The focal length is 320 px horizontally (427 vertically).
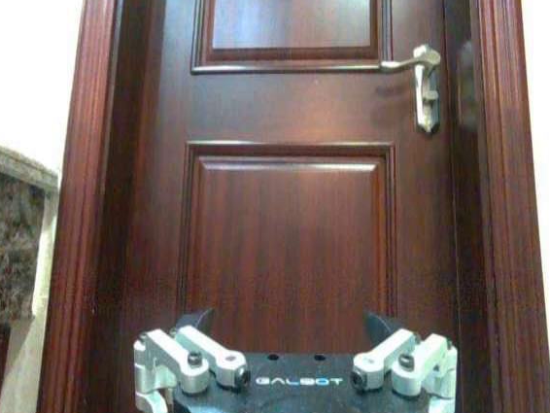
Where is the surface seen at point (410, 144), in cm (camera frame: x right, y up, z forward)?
(27.7, 9.5, 64.5)

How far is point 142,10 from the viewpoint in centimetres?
69.3

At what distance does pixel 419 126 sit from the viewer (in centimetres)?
64.8

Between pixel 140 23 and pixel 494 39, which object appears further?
pixel 140 23

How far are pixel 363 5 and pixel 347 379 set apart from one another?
711mm

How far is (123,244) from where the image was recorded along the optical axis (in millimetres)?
630

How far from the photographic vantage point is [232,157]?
66.7 centimetres

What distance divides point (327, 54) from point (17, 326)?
2.288ft

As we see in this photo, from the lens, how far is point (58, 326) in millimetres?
525

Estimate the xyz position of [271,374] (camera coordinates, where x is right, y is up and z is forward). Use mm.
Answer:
(-1, -54, 133)

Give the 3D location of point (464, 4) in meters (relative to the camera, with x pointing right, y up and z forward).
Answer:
(0.364, 0.290, 0.604)

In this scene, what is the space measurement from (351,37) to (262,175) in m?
0.299

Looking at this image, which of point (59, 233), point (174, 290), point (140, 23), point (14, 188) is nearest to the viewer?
point (14, 188)

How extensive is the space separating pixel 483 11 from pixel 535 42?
9.9cm

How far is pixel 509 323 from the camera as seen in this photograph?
483mm

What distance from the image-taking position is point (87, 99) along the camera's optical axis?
0.586 metres

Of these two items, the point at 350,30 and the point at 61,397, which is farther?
the point at 350,30

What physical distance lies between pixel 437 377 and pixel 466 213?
0.508 metres

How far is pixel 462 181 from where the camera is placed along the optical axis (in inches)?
23.25

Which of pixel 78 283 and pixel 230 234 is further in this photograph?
pixel 230 234

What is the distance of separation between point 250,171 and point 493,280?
17.99 inches

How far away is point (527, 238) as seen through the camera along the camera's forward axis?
49.4cm

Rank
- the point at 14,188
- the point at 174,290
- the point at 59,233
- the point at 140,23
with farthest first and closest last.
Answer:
the point at 140,23, the point at 174,290, the point at 59,233, the point at 14,188
